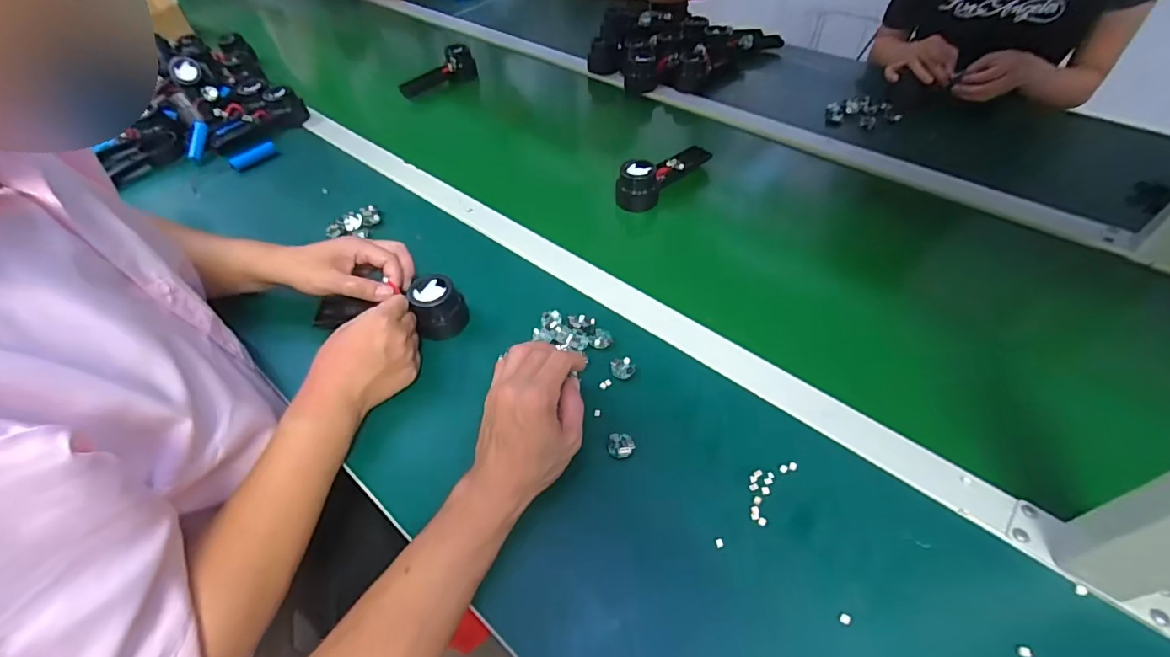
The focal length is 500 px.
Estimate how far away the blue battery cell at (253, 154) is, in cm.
80.6
